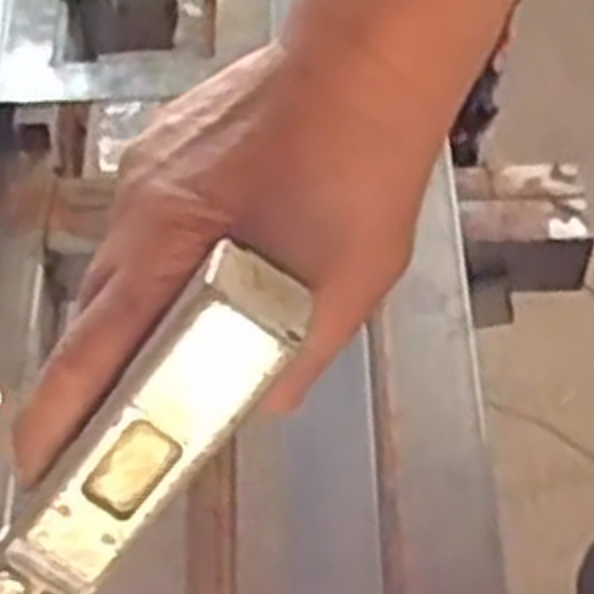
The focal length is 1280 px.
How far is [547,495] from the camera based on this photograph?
1.514 m

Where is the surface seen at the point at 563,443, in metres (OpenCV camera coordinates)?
(0.310, 0.172, 1.523)

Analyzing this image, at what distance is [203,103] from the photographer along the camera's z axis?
0.401m

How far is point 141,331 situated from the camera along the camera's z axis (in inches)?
14.75

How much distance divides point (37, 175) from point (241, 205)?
13.33 inches

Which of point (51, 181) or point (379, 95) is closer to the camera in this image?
point (379, 95)

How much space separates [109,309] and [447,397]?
0.681 ft

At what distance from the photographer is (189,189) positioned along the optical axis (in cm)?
37.8

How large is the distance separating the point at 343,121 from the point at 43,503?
0.141 m

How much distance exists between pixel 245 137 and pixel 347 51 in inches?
1.47

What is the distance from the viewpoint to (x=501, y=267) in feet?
2.160

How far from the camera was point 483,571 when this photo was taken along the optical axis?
483 millimetres

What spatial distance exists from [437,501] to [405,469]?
0.020m

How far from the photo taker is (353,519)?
0.637 metres

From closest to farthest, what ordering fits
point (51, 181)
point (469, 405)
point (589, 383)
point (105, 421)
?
point (105, 421) → point (469, 405) → point (51, 181) → point (589, 383)

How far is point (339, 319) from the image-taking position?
0.386 m

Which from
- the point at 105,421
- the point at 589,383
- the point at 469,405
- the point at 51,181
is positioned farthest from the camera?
the point at 589,383

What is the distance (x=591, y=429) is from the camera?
4.962 feet

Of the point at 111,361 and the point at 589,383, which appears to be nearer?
the point at 111,361

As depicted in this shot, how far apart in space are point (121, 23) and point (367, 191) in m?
0.483

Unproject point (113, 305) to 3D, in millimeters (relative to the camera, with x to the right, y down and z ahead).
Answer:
(-55, 2, 381)

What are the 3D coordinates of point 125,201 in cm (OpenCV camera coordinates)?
(-5.3, -2.9, 39.4)

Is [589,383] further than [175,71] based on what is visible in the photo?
Yes
